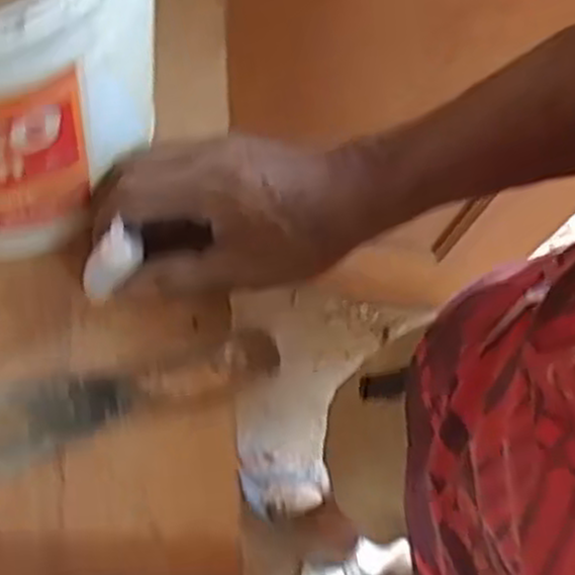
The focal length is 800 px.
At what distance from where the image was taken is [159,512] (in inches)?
16.08

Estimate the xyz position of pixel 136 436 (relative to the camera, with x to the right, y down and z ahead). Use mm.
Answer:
(-80, 78, 414)

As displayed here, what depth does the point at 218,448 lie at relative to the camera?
16.50 inches

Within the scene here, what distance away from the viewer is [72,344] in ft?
1.370

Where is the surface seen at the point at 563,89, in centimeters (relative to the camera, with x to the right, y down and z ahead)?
(13.5, -9.9, 42.3)

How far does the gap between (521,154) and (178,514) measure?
25.7cm

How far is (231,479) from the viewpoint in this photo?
0.417 metres

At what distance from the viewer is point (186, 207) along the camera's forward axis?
385mm

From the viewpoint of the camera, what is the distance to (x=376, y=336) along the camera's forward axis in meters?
1.376

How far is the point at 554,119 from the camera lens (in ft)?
1.404

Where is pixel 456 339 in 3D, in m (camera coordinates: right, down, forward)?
(0.115, 0.036, 0.584)

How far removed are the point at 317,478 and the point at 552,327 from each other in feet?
2.864

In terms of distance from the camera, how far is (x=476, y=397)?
502 millimetres

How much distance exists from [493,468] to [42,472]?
24.3cm

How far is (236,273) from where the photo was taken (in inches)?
15.92

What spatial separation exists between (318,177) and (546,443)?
0.168 m

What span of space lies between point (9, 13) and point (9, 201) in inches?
5.14

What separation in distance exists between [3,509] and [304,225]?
212 millimetres
